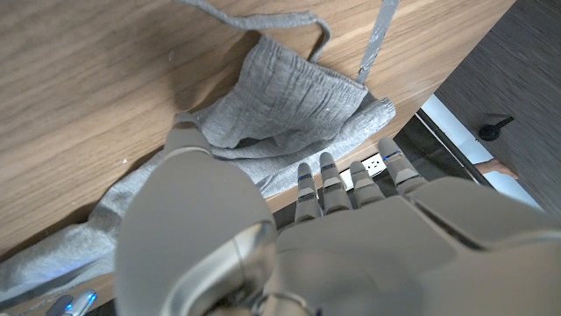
**Question:** how far away is the surface at <117, 80> from the surface at <125, 195>
1: 6.6 centimeters
2: 10.9 centimeters
**Answer:** 2

**Question:** Depth to the surface at <117, 80>, please.
1: 11.4 centimeters
2: 5.6 centimeters
3: 23.1 centimeters
**Answer:** 1

**Question:** i need the depth for the surface at <97, 238>
1: 10.0 centimeters
2: 17.7 centimeters
3: 31.2 centimeters
**Answer:** 2

